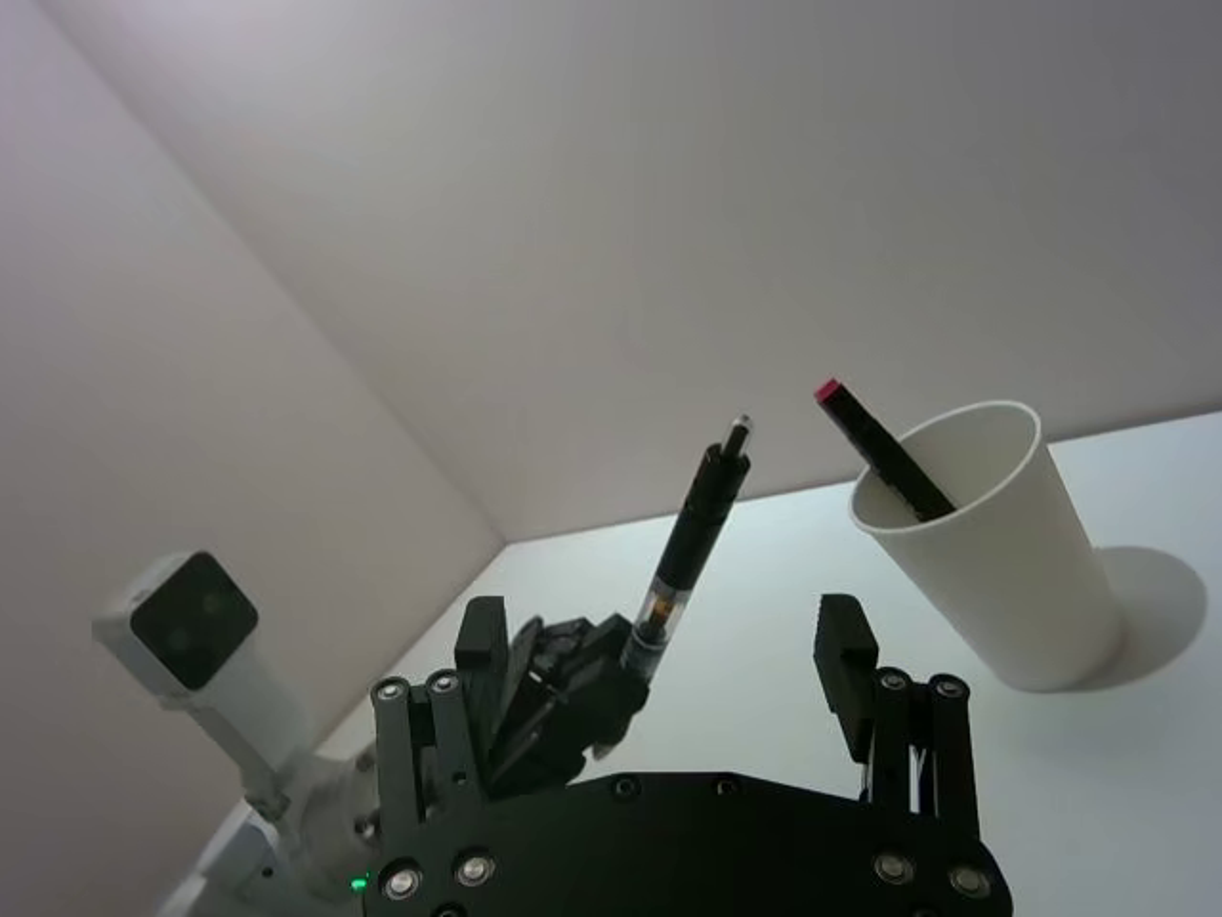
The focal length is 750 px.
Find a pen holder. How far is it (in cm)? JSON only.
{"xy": [1007, 564], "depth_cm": 30.2}
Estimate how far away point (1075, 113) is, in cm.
36.3
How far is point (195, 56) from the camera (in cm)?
75.2
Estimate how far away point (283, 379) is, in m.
0.948
